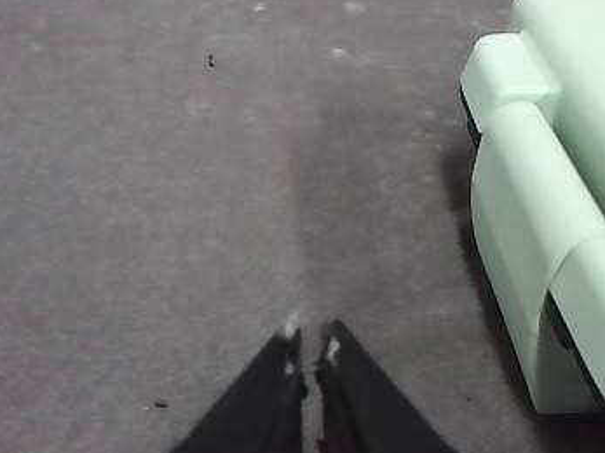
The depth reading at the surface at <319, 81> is 43.3 cm.
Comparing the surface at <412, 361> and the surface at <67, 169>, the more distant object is the surface at <67, 169>.
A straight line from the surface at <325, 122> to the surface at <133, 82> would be 10.9 cm long.
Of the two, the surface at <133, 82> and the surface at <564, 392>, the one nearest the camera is the surface at <564, 392>.
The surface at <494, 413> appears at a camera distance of 25.8 cm.
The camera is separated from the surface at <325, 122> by 39.9 cm.
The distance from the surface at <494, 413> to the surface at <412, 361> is 3.2 cm.
